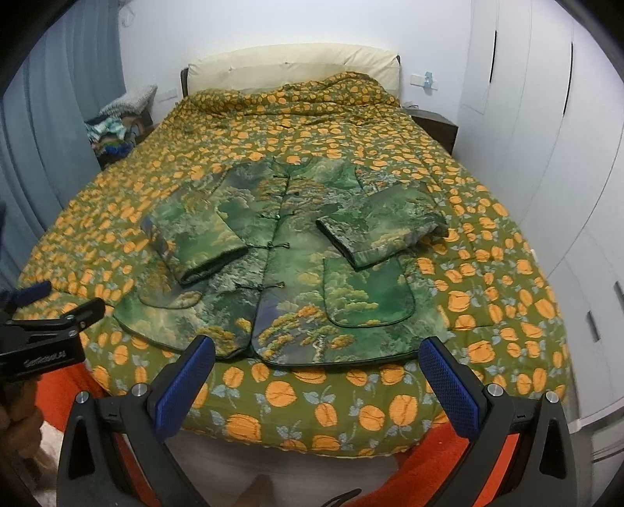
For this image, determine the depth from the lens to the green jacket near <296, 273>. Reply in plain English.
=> I'd estimate 419 mm.
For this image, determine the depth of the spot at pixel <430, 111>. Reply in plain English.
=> I'd estimate 1648 mm.
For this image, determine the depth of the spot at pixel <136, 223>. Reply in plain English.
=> I'd estimate 571 mm.
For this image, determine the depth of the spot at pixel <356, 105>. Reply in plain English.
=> I'd estimate 1304 mm.
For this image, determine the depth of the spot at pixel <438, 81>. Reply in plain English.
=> I'd estimate 1413 mm.
